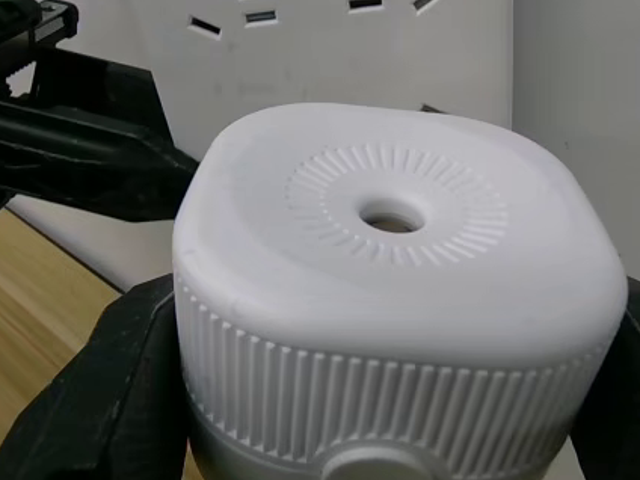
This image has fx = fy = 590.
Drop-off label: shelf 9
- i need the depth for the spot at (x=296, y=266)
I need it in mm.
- From the look of it, the spot at (x=296, y=266) is 65 mm from the camera.
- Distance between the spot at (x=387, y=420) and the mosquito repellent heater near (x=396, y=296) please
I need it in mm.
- The distance of the spot at (x=387, y=420) from the mosquito repellent heater near (x=396, y=296) is about 14 mm.
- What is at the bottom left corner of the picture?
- A black gripper finger is there, with a wood-coloured surface behind it.
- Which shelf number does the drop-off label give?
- Shelf 9
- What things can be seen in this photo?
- A white ribbed device with a hole in its top, black gripper parts, a white panel with dark slots, and a wood-coloured surface.
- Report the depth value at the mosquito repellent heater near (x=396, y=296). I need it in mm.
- From the viewpoint of this photo, the mosquito repellent heater near (x=396, y=296) is 63 mm away.
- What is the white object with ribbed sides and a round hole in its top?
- Probably a mosquito repellent heater
